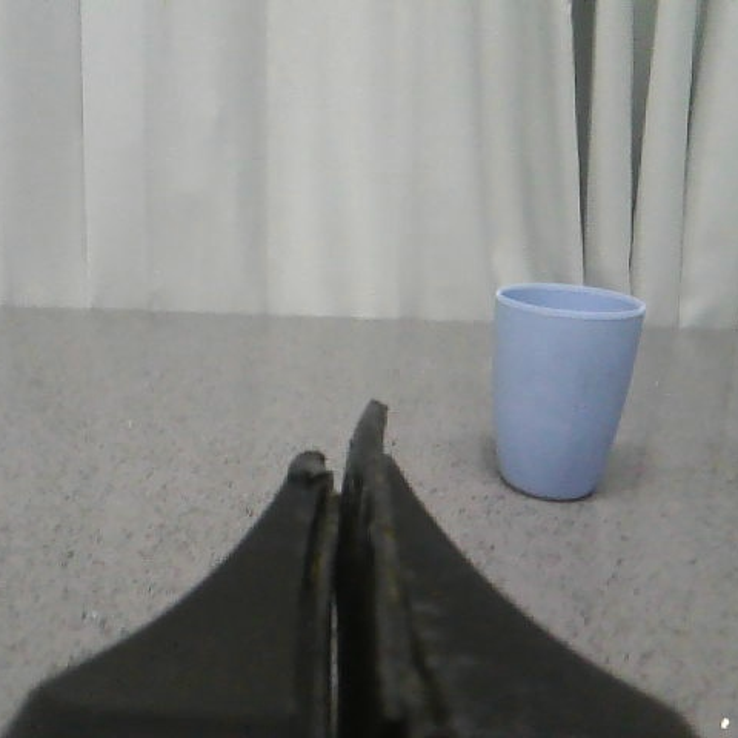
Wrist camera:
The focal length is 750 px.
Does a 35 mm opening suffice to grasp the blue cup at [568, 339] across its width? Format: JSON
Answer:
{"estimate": false}
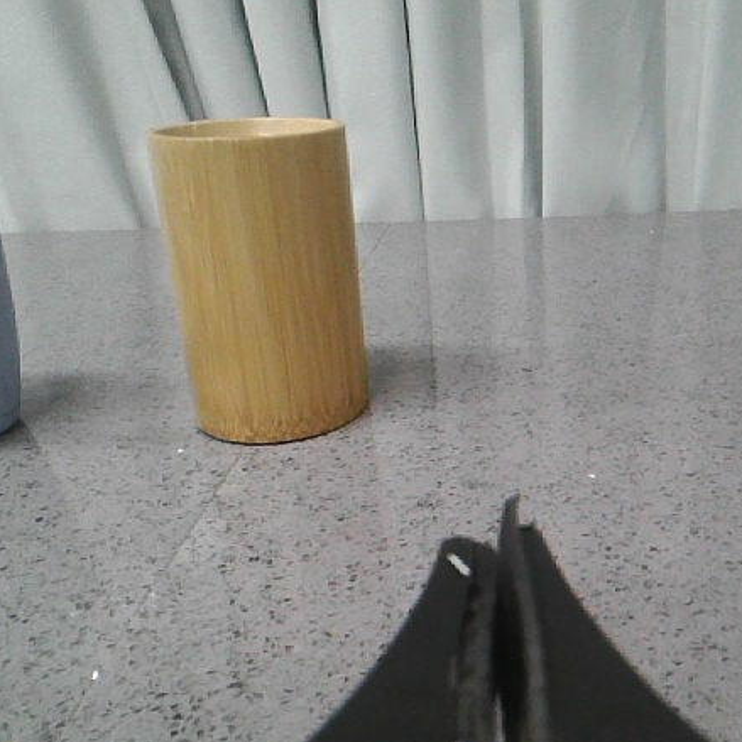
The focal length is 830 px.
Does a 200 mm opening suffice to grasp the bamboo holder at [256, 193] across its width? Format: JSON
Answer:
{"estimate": true}
